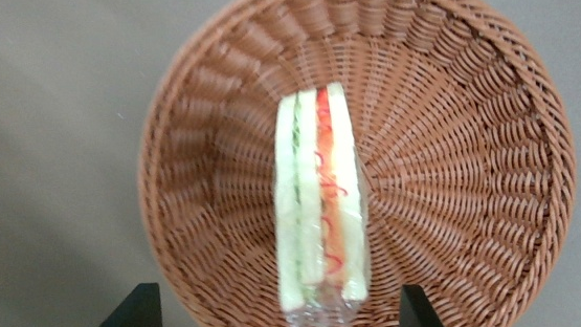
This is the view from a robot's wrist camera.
1. The sandwich doesn't move. Which way, right or left, does the basket located at (447, 167) need to travel in the image to reach it?
left
2. Avoiding the sandwich: gripper up or down in frame?
down
3. If the gripper moves 90 millimetres straight forward, do its fingertips overshoot the position level with the basket located at (447, 167)? (yes/no)
no
